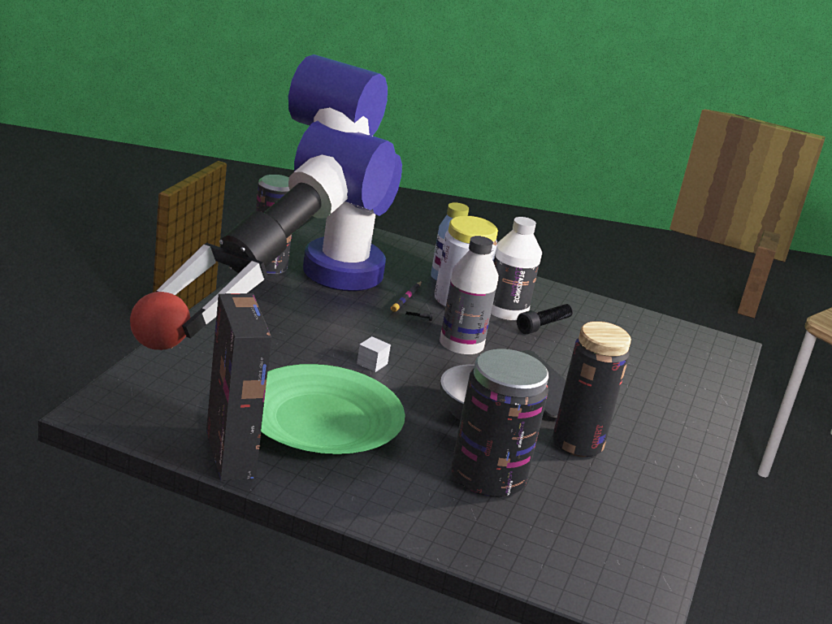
What's the camera's distance to the point at column 267, row 382 (m)?
1.41 metres
How far back from the plate at column 329, row 409 is the bottle at column 516, row 270 along the optical axis (m)?
0.25 metres
How far into the scene is the box at column 238, row 385, counting from the camera (m)?
1.21 metres
depth of the block at column 373, row 354
I need it in m.
1.50 metres
In this picture, how far from the camera is the point at column 488, row 175 (m)?
4.57 metres
What distance is the point at column 486, row 234 from the camera at (m)?
1.64 metres
Need depth of the point at column 45, row 611 from the camera. I need it in m.
2.34 metres
